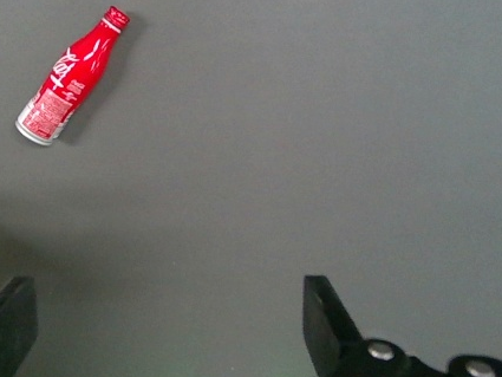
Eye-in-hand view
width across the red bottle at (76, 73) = 51 mm
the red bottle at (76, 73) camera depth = 526 mm
